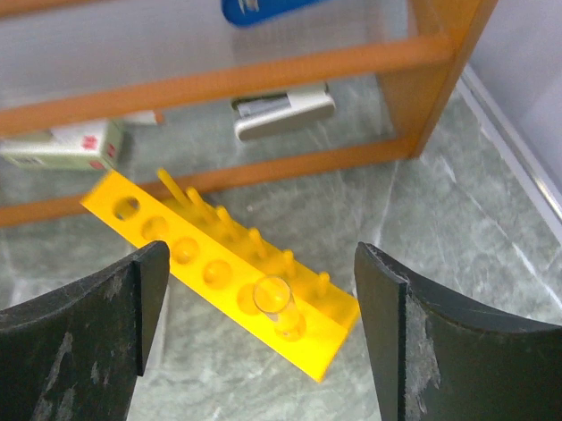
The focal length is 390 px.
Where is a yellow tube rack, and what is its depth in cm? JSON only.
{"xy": [222, 256], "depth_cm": 28.6}
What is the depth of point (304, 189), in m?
0.403
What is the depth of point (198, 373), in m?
0.341
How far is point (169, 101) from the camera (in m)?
0.265
